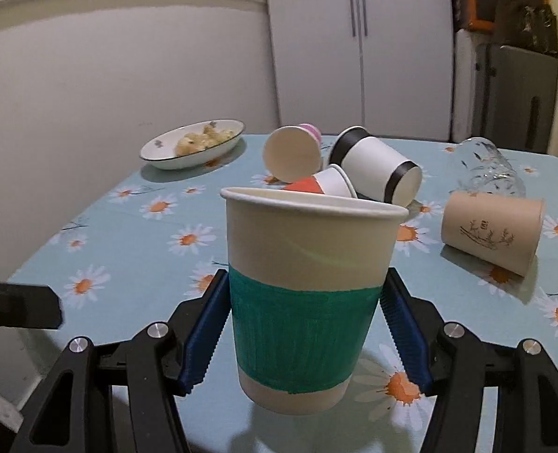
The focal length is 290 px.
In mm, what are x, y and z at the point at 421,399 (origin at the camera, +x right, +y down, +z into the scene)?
(81, 106, 133)

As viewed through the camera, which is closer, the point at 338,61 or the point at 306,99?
the point at 338,61

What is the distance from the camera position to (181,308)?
0.309 feet

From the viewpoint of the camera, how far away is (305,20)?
1261mm

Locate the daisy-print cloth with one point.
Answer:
[471, 300]

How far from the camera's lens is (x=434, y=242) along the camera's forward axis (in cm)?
24.2

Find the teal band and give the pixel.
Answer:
(307,295)

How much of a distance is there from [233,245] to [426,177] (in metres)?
0.332

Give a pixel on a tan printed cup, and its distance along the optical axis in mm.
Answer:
[492,232], 178 mm

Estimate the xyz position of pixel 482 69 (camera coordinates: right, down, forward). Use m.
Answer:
(0.835, -0.644, 0.837)

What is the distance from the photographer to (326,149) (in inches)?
17.96

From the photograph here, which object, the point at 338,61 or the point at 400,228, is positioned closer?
the point at 400,228

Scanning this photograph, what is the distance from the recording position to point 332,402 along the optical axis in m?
0.109

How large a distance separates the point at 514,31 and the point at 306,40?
1.073 meters

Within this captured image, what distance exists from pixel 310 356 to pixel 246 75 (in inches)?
56.83

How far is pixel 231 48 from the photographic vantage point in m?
1.129

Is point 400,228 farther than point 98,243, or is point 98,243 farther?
point 98,243

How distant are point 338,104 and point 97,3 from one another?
1.319m

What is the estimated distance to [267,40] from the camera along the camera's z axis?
140.9cm

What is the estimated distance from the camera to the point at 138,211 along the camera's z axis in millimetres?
367
